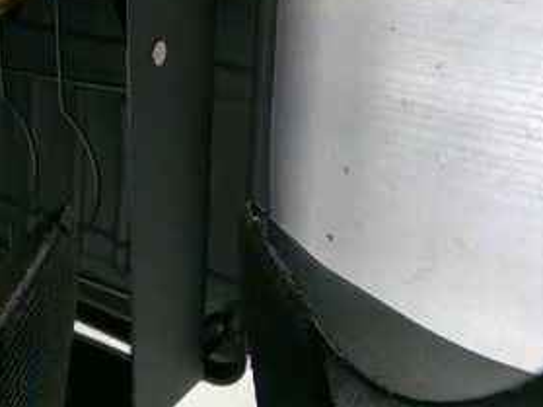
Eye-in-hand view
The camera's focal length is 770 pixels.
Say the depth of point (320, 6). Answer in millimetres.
approx. 299 millimetres
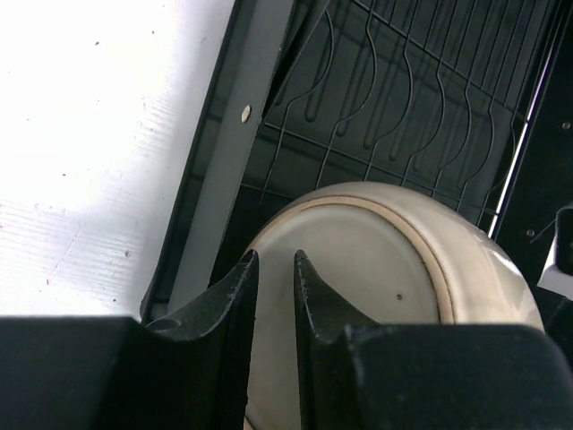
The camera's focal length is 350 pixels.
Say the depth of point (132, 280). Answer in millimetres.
approx. 233 millimetres
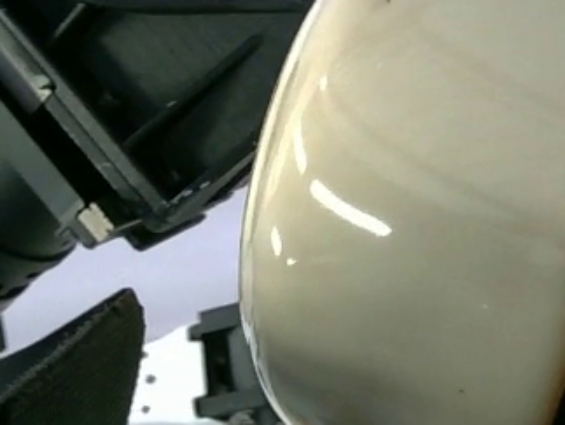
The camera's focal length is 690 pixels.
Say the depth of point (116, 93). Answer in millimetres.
approx. 195 millimetres
